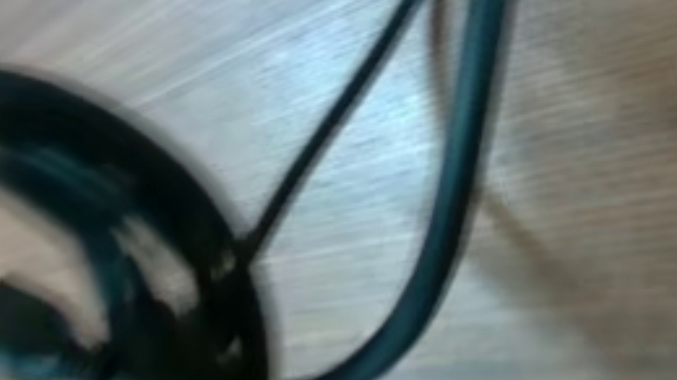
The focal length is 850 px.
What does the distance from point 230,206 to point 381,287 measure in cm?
6.7

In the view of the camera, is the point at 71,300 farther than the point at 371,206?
Yes

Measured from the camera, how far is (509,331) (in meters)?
0.225

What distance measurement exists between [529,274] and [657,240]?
36 millimetres

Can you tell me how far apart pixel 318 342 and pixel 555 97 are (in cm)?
11.2

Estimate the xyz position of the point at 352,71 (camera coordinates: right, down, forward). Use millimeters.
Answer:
(5, -34, 252)

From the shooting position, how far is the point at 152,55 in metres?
0.309

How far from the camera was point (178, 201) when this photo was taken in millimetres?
148

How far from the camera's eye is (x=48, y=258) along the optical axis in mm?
367

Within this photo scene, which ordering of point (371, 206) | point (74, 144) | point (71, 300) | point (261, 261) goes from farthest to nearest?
1. point (71, 300)
2. point (261, 261)
3. point (371, 206)
4. point (74, 144)

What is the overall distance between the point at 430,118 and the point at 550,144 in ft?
0.122

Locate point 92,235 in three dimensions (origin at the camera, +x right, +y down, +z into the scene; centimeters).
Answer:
(-4.1, 0.8, 14.5)

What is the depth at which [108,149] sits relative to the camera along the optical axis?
14.3cm

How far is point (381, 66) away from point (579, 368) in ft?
0.330

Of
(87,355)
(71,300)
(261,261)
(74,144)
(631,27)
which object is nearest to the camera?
(74,144)

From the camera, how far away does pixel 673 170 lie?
7.59 inches

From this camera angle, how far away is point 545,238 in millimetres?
216

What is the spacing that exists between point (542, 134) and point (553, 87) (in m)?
0.012

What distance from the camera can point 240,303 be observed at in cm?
15.1

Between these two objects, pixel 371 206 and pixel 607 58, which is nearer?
pixel 607 58

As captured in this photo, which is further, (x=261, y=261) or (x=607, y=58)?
(x=261, y=261)

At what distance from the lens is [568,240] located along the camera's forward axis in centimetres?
21.1

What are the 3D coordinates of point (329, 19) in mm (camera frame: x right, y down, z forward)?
(-2, -50, 256)
